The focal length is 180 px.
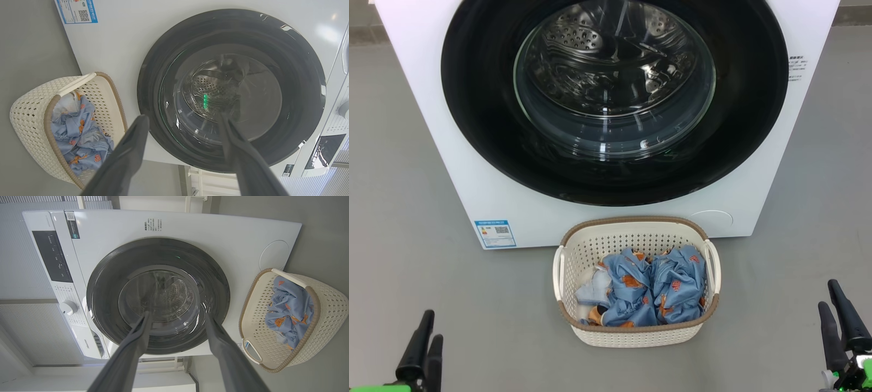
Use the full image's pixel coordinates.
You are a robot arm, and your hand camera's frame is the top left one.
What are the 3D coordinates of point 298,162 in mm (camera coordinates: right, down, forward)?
(384, 201, 530)

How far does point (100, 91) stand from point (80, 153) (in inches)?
6.78

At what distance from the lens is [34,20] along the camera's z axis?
42.7cm

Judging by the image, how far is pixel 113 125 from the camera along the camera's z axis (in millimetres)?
603

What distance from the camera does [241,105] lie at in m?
0.507

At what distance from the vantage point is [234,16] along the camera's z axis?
33.1 cm

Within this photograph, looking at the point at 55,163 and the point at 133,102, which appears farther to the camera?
the point at 133,102

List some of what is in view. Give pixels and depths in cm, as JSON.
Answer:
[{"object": "basket", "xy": [31, 105], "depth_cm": 38.1}, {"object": "door", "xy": [292, 70], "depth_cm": 36.4}]

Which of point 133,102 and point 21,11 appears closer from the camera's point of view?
point 21,11

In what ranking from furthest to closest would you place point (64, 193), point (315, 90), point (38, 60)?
point (64, 193) > point (38, 60) > point (315, 90)

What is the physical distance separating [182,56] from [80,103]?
12.36 inches

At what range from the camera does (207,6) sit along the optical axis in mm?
356

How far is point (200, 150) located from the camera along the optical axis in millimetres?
556

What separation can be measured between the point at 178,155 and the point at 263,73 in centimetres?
35.0

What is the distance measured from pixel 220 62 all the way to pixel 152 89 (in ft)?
0.631

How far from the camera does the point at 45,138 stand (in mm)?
367

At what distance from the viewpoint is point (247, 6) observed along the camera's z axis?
33.6 centimetres

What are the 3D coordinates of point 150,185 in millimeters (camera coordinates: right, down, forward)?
(-152, 546, 1161)
